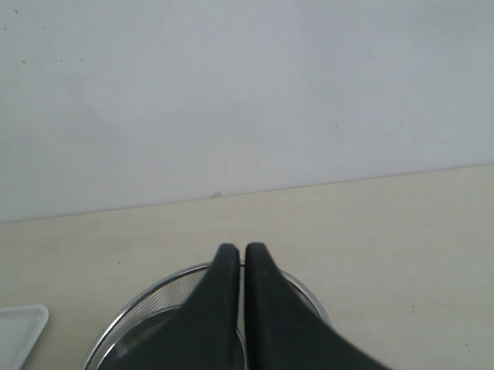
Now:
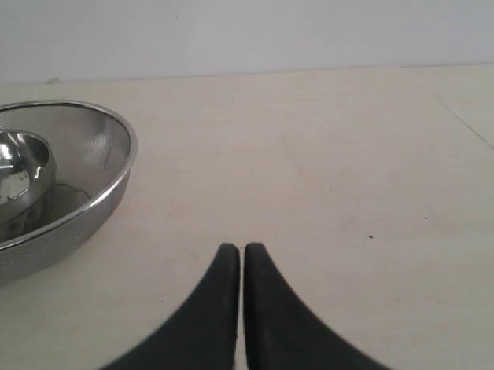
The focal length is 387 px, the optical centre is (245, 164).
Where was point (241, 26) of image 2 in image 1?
[419, 130]
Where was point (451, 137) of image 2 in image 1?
out of view
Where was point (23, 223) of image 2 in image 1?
out of view
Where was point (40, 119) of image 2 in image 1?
hidden
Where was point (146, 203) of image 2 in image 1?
out of view
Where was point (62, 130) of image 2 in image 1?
hidden
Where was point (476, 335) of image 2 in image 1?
out of view
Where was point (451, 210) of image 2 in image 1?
out of view
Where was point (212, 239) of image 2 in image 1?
out of view
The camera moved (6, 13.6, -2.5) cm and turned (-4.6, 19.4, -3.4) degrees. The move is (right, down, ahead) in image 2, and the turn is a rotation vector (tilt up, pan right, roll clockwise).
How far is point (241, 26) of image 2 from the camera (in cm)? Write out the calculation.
Same point in image 1: (419, 130)
Lens distortion: small
With the camera's turn undone = (419, 130) rotated by (4.6, -19.4, 3.4) degrees = (281, 108)
Shift in y = 108 - 26 = 82 px
Pixels from centre = 108 - 164 = -56 px
Depth = (focal length * move down - pixels from centre * move ahead) / shift = (387 * 13.6 - (-56) * (-2.5)) / 82 = (5263.2 - 140) / 82 = 5123.2 / 82 = 62.5 cm
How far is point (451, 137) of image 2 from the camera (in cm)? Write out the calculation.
Same point in image 1: out of view, so can't triangulate
Depth ~ 49.0 cm
